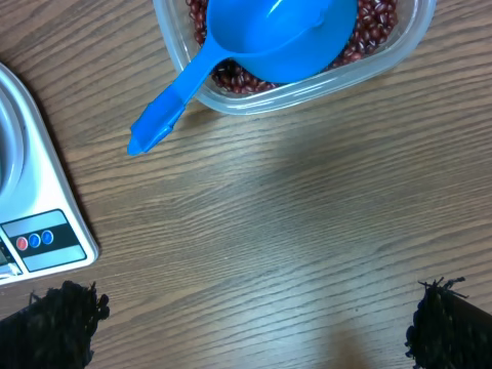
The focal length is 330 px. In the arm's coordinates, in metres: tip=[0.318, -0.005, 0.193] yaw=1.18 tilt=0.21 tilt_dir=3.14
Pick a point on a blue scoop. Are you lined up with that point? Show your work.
Blue scoop: pixel (293, 52)
Where the gripper would land: (279, 169)
Gap right in the picture ≈ 0.009 m
Gap up in the picture ≈ 0.081 m
Picture right, in the arm's axes = (cos(yaw), sin(yaw)) = (cos(1.18), sin(1.18)) = (0.381, 0.925)
Picture up, in the arm's axes = (-sin(yaw), cos(yaw)) = (-0.925, 0.381)
Move = gap right * picture right + gap up * picture up = 0.009 * (0.381, 0.925) + 0.081 * (-0.925, 0.381) = (-0.071, 0.039) m
New position = tip + move = (0.318, -0.005) + (-0.071, 0.039) = (0.247, 0.034) m
Length of the move = sqrt((-0.071)^2 + 0.039^2) = 0.081 m
Lined up (within 0.02 m)? 0.081 >= 0.02, so no
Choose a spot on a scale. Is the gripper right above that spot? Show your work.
Scale: pixel (31, 241)
Where the gripper would land: (279, 169)
Gap right in the picture ≈ -0.231 m
Gap up in the picture ≈ -0.071 m
Picture right, in the arm's axes = (cos(yaw), sin(yaw)) = (cos(1.18), sin(1.18)) = (0.381, 0.925)
Picture up, in the arm's axes = (-sin(yaw), cos(yaw)) = (-0.925, 0.381)
Move = gap right * picture right + gap up * picture up = -0.231 * (0.381, 0.925) + (-0.071) * (-0.925, 0.381) = (-0.022, -0.241) m
New position = tip + move = (0.318, -0.005) + (-0.022, -0.241) = (0.296, -0.246) m
Length of the move = sqrt((-0.022)^2 + (-0.241)^2) = 0.242 m
Lined up (within 0.02 m)? 0.242 >= 0.02, so no
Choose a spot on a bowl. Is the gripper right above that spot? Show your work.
Bowl: pixel (232, 107)
Where the gripper would land: (279, 169)
Gap right in the picture ≈ -0.028 m
Gap up in the picture ≈ 0.053 m
Picture right, in the arm's axes = (cos(yaw), sin(yaw)) = (cos(1.18), sin(1.18)) = (0.381, 0.925)
Picture up, in the arm's axes = (-sin(yaw), cos(yaw)) = (-0.925, 0.381)
Move = gap right * picture right + gap up * picture up = -0.028 * (0.381, 0.925) + 0.053 * (-0.925, 0.381) = (-0.060, -0.006) m
New position = tip + move = (0.318, -0.005) + (-0.060, -0.006) = (0.258, -0.011) m
Length of the move = sqrt((-0.060)^2 + (-0.006)^2) = 0.060 m
Lined up (within 0.02 m)? 0.060 >= 0.02, so no
